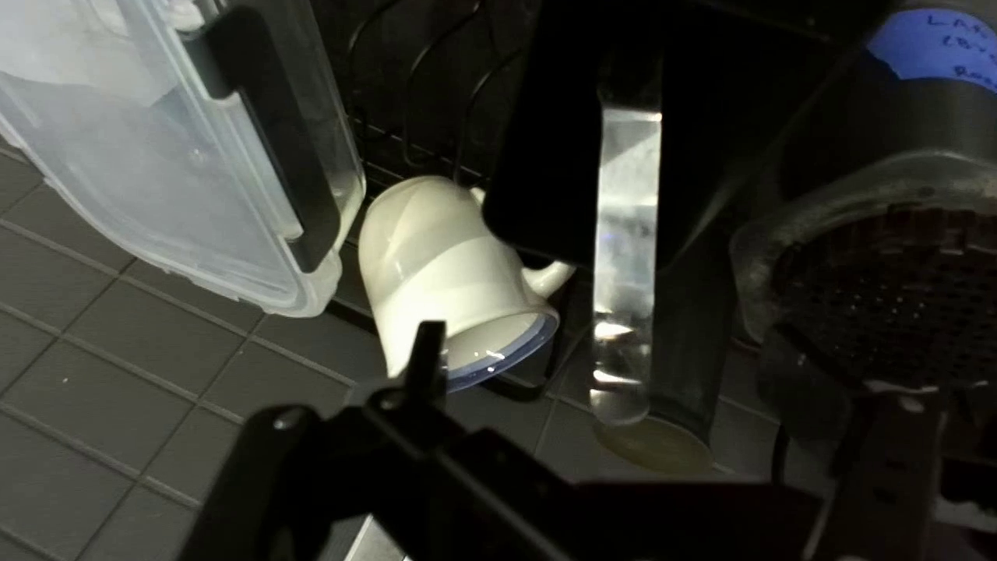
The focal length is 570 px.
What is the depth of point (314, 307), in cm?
25.0
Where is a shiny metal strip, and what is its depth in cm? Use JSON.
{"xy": [627, 258], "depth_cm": 15.4}
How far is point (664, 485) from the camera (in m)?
0.09
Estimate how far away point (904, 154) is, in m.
0.14
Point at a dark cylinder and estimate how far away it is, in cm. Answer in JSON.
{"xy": [685, 374], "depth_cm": 28.2}
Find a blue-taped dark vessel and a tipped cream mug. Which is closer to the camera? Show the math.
Blue-taped dark vessel: pixel (919, 101), depth ≈ 18.2 cm
Tipped cream mug: pixel (437, 258), depth ≈ 26.6 cm
Depths: 18.2 < 26.6
Closer: blue-taped dark vessel
